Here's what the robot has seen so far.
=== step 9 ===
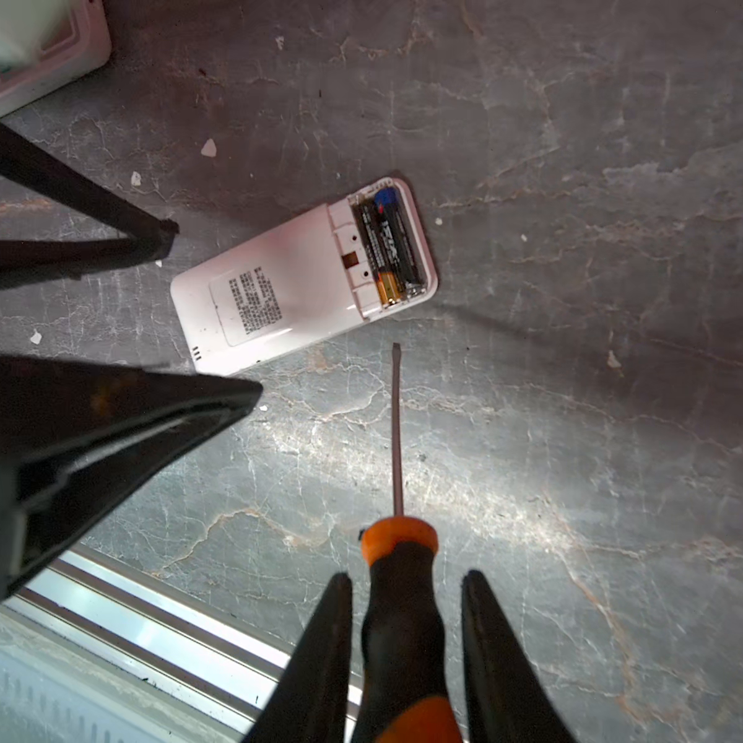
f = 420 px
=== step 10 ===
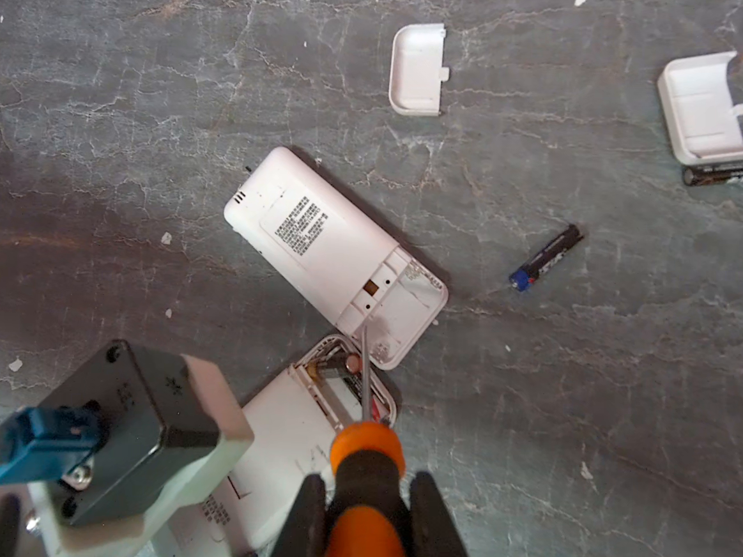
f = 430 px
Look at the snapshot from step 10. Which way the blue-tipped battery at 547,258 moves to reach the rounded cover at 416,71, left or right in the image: left.
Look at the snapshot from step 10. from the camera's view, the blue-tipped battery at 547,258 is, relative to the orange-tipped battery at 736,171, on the left.
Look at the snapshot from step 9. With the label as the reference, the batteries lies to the right in the picture.
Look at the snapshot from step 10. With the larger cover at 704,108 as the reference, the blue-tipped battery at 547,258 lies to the left in the picture.
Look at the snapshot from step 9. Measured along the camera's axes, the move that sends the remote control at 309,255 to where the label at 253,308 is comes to 0.029 m to the left, 0.022 m down and 0.009 m forward.
